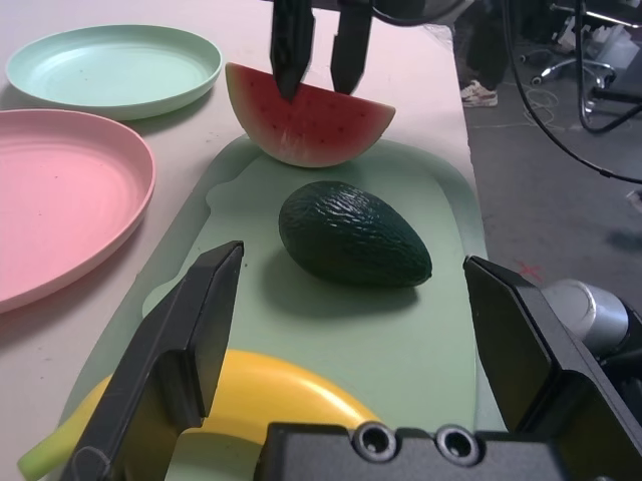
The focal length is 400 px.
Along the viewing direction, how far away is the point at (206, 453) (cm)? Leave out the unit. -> 17.7
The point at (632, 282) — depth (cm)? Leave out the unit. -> 133.0
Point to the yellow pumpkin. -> not found
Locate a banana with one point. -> (251, 396)
